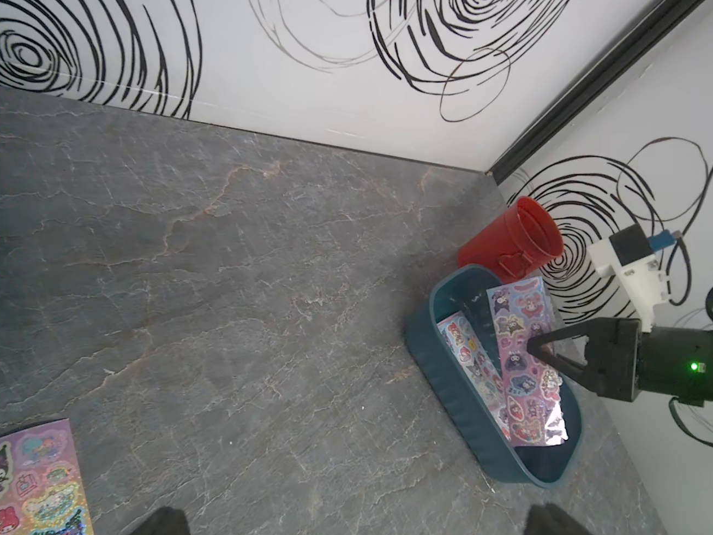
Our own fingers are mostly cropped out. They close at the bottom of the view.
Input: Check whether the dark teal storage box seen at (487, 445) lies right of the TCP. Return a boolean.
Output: true
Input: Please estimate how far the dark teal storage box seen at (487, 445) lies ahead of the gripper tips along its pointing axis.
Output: 23.7 centimetres
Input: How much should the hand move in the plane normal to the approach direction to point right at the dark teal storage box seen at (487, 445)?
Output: right: 14.7 centimetres, down: 21.5 centimetres
